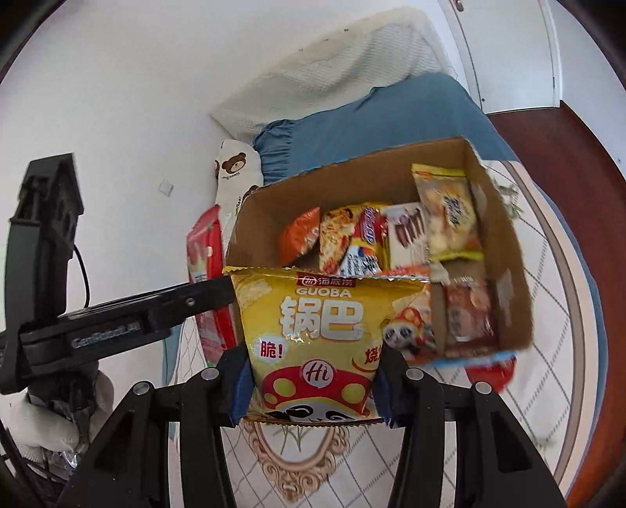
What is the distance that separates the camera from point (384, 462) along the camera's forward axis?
0.21 meters

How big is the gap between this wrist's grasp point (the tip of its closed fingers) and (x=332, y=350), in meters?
0.04

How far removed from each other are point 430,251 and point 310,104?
4.673ft

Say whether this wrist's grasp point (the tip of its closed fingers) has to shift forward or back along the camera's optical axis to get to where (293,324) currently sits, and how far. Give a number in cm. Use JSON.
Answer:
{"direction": "back", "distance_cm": 4.1}

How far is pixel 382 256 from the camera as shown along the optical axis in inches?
11.59

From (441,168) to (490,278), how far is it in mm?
149

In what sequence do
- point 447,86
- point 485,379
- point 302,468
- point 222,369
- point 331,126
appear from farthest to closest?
point 331,126
point 447,86
point 302,468
point 485,379
point 222,369

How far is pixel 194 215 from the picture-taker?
48.39 inches

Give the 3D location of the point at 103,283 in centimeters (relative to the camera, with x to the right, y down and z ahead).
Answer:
(-87.6, 7.4, 74.1)

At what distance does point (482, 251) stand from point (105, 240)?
1.24 m

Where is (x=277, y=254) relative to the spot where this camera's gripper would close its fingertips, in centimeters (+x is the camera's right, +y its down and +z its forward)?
(-5.6, -5.6, 27.2)

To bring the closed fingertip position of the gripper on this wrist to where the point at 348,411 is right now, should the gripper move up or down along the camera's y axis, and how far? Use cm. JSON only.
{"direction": "down", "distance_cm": 2.6}

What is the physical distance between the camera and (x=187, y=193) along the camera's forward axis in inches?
47.31

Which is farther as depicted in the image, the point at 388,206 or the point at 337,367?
the point at 388,206

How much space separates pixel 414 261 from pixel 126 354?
44.14 inches

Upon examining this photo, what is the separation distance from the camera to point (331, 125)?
115.8cm

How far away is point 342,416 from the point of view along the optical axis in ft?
0.30

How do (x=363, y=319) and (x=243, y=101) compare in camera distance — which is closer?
(x=363, y=319)

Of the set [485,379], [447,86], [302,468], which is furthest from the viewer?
[447,86]

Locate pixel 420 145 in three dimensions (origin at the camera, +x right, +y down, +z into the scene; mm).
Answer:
(135, -147, 245)

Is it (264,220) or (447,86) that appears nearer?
(264,220)

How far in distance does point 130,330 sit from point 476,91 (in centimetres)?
193.5

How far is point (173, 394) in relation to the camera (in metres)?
0.07

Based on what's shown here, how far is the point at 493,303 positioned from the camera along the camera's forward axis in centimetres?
21.0

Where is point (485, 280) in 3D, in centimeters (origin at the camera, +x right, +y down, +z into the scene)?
(20.5, 1.7, 22.7)

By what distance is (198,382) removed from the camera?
70 millimetres

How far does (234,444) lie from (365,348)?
0.43 m
